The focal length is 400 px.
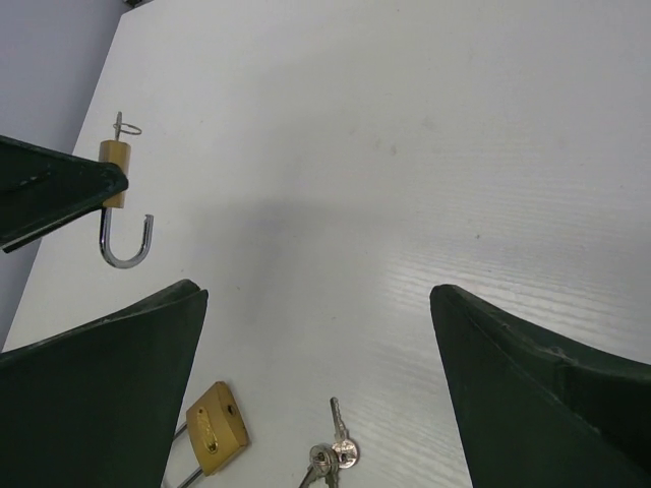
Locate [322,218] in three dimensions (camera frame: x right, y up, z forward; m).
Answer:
(0.000, 0.019, 0.326)

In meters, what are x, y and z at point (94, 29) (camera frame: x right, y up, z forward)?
(-0.413, 0.381, 0.713)

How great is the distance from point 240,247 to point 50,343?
0.289 meters

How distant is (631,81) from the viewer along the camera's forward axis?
22.4 centimetres

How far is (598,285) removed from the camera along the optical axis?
0.208 m

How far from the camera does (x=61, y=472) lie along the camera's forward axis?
72 mm

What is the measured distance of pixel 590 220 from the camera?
0.714ft

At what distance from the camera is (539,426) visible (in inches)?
3.05

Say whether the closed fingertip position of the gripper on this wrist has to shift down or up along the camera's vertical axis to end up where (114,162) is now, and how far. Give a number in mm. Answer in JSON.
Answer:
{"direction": "up", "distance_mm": 65}

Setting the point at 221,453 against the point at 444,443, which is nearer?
the point at 444,443

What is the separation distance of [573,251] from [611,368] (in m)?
0.175

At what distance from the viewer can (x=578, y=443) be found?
0.066 m

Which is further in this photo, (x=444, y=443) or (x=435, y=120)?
(x=435, y=120)

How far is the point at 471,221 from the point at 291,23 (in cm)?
30.2

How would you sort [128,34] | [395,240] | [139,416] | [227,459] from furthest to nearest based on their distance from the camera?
[128,34]
[227,459]
[395,240]
[139,416]

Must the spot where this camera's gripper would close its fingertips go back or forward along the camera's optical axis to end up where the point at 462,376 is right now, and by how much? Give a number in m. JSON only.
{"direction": "back", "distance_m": 0.031}

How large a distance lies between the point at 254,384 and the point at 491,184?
0.233 m

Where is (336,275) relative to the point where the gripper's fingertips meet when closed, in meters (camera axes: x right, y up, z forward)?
(0.013, -0.007, 0.155)

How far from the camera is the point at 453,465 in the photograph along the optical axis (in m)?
0.225

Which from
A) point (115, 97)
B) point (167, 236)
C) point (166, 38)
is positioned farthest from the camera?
point (115, 97)

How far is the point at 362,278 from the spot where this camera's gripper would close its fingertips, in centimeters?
14.5

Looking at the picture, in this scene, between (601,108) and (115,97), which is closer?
(601,108)

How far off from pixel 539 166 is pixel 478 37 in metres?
0.115

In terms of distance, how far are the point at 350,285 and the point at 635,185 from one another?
0.589ft

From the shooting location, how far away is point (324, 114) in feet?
1.168

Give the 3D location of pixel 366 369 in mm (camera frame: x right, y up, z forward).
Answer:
(30, -87, 270)

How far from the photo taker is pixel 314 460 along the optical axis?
270 mm
